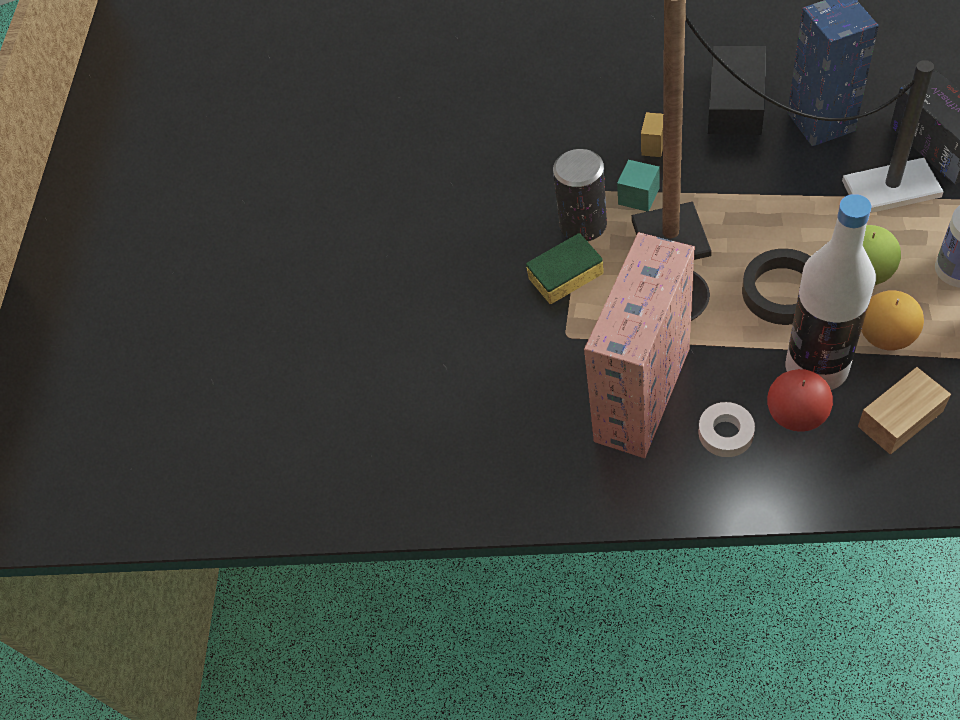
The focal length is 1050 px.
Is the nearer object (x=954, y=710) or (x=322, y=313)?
(x=322, y=313)

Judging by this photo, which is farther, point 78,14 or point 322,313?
point 78,14

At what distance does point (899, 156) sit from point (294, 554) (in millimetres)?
920

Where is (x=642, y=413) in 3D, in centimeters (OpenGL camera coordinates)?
(18.2, -6.0, -117.7)

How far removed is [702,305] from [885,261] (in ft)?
0.746

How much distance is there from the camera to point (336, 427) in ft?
4.439

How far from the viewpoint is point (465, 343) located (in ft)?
4.577

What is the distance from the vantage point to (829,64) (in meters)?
1.368

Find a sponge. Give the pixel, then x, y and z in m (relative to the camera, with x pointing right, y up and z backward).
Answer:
[565, 268], at (0.113, 0.121, -1.396)

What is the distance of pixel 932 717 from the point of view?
194.5 centimetres

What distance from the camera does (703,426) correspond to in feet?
4.131

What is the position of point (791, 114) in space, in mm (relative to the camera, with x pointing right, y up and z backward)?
(450, 355, -1521)

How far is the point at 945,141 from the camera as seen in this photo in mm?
1396

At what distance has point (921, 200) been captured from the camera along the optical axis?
4.625 ft

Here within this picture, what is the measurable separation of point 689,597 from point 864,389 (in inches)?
37.88

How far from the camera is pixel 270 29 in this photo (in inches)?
70.90

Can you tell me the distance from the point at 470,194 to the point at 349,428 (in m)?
0.408

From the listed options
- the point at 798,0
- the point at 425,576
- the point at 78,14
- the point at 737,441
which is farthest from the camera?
the point at 425,576
